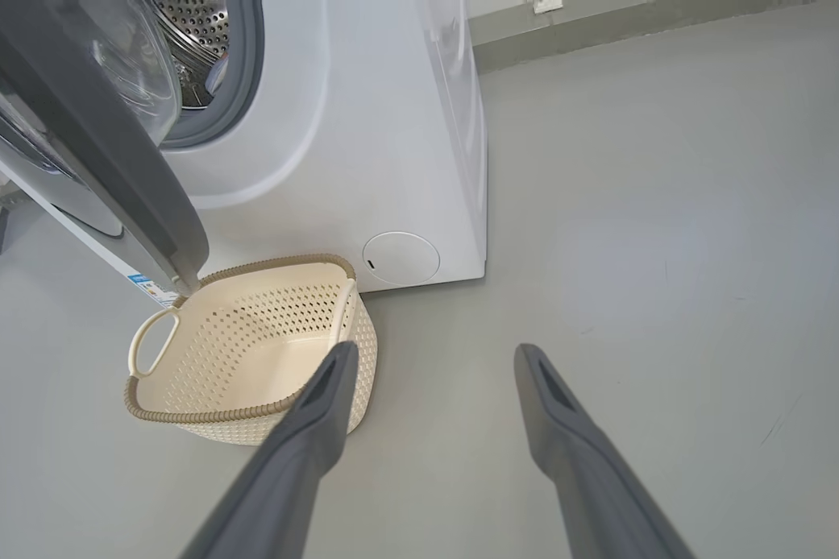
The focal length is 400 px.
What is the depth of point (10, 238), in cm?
139.4
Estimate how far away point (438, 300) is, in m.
0.57
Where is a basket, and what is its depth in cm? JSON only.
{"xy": [230, 416], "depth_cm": 36.2}
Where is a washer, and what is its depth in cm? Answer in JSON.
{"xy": [392, 121], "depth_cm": 38.9}
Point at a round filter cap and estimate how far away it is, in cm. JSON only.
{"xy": [400, 258], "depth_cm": 53.8}
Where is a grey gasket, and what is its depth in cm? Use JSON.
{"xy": [247, 81], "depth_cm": 39.2}
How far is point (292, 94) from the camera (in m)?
0.40
